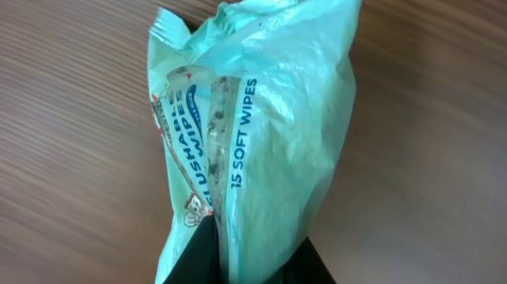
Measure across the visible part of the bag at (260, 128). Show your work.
Actual size ≈ 4.9 cm
Edges: (158, 121), (345, 135)
Size in the image = √((345 − 158)² + (135 − 121)²) = 188 px
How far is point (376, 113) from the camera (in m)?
0.118
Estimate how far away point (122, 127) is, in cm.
13.5
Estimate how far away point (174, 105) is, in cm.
9.1
